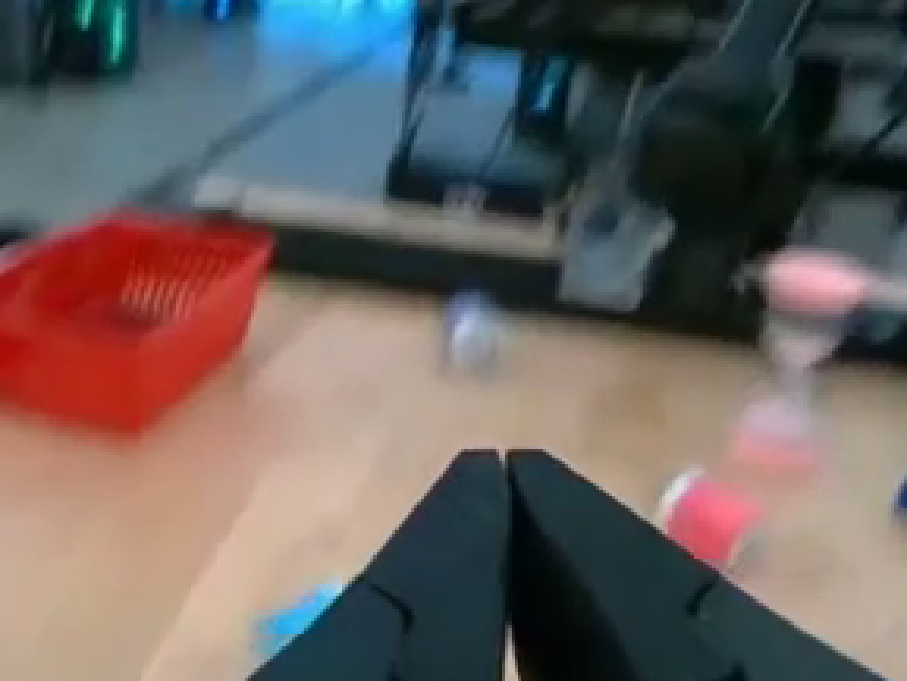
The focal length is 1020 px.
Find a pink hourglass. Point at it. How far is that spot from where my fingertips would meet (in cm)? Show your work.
Where the fingertips would meet: at (495, 483), depth ≈ 11.0 cm
Pink hourglass: at (814, 280), depth ≈ 47.1 cm
Forward = object depth - fingertip depth = 47.1 - 11.0 = 36.1 cm
Right of the fingertips ≈ 18.2 cm
Down from the fingertips ≈ -3.1 cm
Straight-line distance = √(forward² + right² + down²) = √(36.1² + 18.2² + (-3.1)²) = 40.5 cm
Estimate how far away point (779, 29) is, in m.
0.62
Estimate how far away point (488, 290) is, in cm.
65.1
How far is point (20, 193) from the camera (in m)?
3.33
